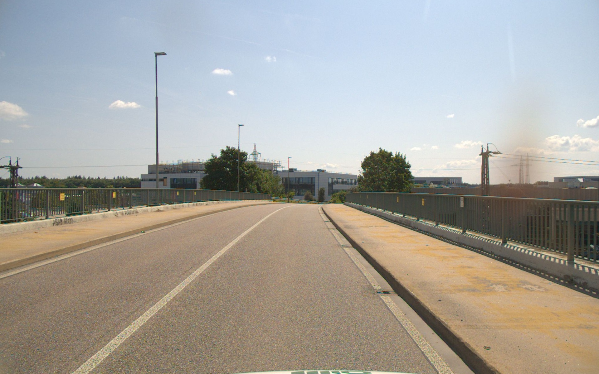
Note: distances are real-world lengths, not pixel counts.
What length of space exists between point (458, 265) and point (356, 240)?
4.70 meters

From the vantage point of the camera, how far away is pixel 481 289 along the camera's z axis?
6.86 m

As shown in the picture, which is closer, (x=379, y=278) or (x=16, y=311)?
(x=16, y=311)

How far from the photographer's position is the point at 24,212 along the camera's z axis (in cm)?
1417

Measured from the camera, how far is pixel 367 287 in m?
7.63

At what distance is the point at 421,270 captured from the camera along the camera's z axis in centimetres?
833

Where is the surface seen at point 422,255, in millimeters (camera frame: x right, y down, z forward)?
(2363, 1365, 10079)

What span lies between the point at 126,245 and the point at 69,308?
21.2 ft

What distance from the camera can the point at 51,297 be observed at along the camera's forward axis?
6659 millimetres

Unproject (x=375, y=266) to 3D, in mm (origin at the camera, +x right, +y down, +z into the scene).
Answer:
(1372, 1514, 9692)

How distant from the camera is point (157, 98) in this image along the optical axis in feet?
92.8

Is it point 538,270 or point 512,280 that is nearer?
point 512,280

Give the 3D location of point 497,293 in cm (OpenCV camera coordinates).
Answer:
(253, 137, 661)

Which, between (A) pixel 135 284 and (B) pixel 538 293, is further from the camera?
(A) pixel 135 284

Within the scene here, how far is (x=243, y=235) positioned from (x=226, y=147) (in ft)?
208

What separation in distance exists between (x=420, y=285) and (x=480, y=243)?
4.47 m

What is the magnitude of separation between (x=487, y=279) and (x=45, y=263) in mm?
7908

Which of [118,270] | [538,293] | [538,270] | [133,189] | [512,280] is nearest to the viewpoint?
[538,293]

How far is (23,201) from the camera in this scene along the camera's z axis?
14.1 metres

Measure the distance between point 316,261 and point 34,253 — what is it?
18.1 ft

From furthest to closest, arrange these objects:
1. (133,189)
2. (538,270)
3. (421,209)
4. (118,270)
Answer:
(133,189) → (421,209) → (118,270) → (538,270)

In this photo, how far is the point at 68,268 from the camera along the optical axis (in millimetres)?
8965

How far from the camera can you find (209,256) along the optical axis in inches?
424
